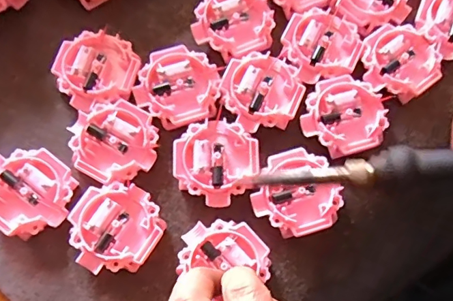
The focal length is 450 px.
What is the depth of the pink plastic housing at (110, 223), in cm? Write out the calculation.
Edge pixels: (70, 228), (166, 228)
Actual size ~ 5.8 cm
Size in the image = 166 - 70 = 96 px
Depth = focal length * actual size / size in the image = 450 * 5.8 / 96 = 27.2 cm
